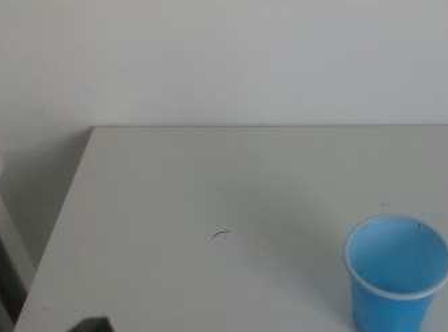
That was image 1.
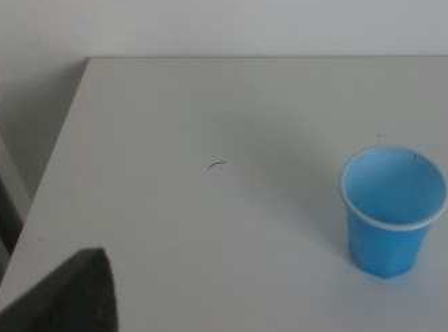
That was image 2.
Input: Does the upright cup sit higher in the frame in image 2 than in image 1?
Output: Yes.
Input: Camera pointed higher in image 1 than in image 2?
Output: Yes.
